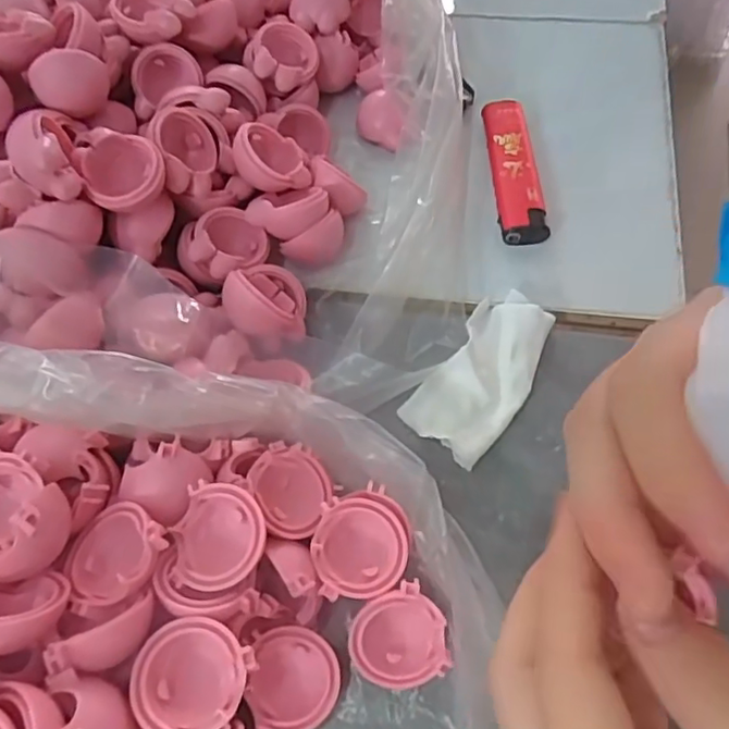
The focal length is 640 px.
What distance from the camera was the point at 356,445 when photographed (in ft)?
0.702

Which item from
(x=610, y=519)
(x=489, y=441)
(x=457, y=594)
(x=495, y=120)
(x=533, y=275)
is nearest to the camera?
(x=610, y=519)

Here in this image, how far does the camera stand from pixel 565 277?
0.884 ft

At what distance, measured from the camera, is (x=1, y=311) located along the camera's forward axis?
0.765 ft

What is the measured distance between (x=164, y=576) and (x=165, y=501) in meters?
0.022

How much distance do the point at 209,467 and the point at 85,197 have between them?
0.352 feet

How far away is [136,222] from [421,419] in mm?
132

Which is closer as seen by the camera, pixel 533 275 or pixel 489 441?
pixel 489 441

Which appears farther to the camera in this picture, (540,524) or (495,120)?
(495,120)

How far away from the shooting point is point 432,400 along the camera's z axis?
0.242 m

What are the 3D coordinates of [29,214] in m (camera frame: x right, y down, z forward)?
(-0.115, -0.051, 0.221)

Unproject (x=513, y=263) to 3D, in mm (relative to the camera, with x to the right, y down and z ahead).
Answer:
(63, -43, 272)

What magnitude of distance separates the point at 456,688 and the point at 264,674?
0.195 feet

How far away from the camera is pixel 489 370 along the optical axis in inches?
9.65

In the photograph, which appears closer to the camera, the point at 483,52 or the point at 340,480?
the point at 340,480

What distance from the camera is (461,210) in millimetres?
274

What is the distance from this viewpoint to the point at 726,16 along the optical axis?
4.461ft

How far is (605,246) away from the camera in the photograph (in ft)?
0.905

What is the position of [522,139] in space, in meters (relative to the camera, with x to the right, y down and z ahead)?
(0.072, -0.102, 0.291)

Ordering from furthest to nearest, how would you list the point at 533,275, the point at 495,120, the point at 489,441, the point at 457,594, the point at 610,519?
the point at 495,120 > the point at 533,275 > the point at 489,441 > the point at 457,594 > the point at 610,519

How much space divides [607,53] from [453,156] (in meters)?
0.122

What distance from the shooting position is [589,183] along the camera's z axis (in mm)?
291
